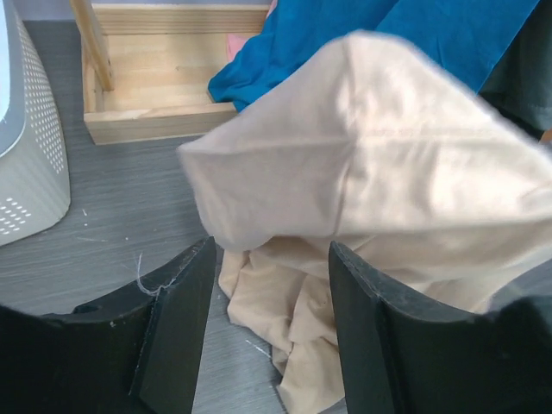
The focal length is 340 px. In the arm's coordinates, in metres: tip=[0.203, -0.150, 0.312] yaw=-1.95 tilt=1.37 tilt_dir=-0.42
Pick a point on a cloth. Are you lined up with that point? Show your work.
Cloth: pixel (371, 153)
Spot straight below the gripper: (227, 334)
Error right in the picture ≈ 0.045 m
Error up in the picture ≈ 0.044 m
Picture right, in the arm's axes = (cos(yaw), sin(yaw)) = (cos(-1.95), sin(-1.95)) = (-0.370, -0.929)
Picture up, in the arm's axes = (-sin(yaw), cos(yaw)) = (0.929, -0.370)
Move = error right · picture right + error up · picture up = 0.045 · (-0.370, -0.929) + 0.044 · (0.929, -0.370) = (0.024, -0.058) m
Goal = tip + move = (0.203, -0.150) + (0.024, -0.058) = (0.227, -0.208) m
Length of the move = √(0.024² + (-0.058)²) = 0.063 m
Lined up (within 0.02 m)? 0.063 ≥ 0.02, so no
